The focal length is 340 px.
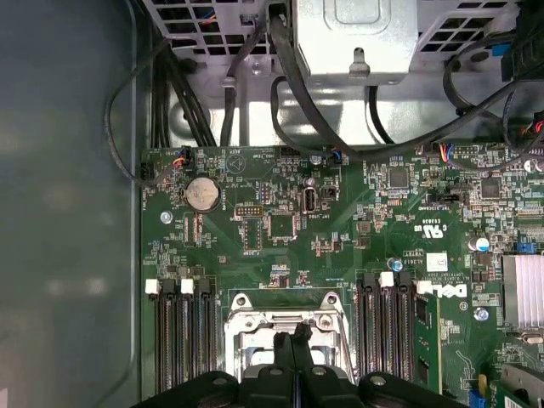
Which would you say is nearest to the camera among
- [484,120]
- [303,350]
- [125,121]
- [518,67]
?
[303,350]

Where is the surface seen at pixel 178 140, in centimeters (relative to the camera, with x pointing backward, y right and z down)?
(-23.4, -6.5, -4.7)

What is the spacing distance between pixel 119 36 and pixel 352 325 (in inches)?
8.66

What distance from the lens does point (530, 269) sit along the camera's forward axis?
0.199 meters

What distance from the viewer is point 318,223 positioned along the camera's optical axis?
21.3cm

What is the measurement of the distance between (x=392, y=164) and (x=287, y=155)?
0.067 metres

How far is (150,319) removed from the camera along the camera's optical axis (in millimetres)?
210

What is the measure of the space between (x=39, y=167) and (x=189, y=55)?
13.4cm

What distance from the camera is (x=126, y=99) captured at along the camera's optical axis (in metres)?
0.199

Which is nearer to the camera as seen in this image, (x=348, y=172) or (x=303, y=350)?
(x=303, y=350)

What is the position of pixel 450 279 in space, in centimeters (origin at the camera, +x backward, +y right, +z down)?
(-21.1, 11.3, 4.5)

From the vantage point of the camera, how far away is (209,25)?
0.191 m

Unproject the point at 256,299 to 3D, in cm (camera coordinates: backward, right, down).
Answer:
(-21.1, -0.9, 5.7)

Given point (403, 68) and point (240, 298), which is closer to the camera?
point (403, 68)

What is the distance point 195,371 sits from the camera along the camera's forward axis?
207 millimetres

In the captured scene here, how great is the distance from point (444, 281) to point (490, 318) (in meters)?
0.036

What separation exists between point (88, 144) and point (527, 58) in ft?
0.696

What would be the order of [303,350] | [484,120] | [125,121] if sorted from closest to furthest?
1. [303,350]
2. [125,121]
3. [484,120]

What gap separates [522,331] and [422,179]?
11.3 centimetres

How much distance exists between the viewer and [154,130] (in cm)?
23.1

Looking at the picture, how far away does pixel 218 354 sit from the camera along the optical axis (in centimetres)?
20.9

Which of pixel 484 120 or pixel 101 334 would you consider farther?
pixel 484 120

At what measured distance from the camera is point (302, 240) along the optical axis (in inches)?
8.38
